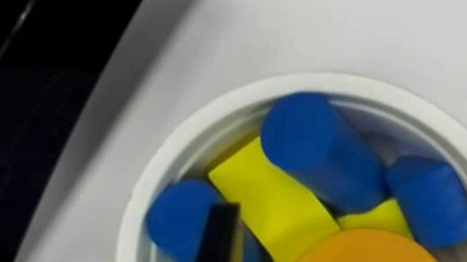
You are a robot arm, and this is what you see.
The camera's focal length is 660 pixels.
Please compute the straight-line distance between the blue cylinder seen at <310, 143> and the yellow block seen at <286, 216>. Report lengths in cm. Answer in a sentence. The estimated distance from the yellow block seen at <286, 216> to the blue cylinder seen at <310, 143> is 4.1 centimetres.
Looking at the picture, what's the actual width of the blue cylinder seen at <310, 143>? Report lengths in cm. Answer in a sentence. A gripper closing on the blue cylinder seen at <310, 143> needs an opening of about 2.6 centimetres.
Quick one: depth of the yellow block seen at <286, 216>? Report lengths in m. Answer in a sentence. The camera is separated from the yellow block seen at <286, 216> by 0.255 metres.
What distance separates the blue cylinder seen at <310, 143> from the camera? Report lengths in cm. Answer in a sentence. Along the camera's viewing axis, the blue cylinder seen at <310, 143> is 22.7 centimetres out.
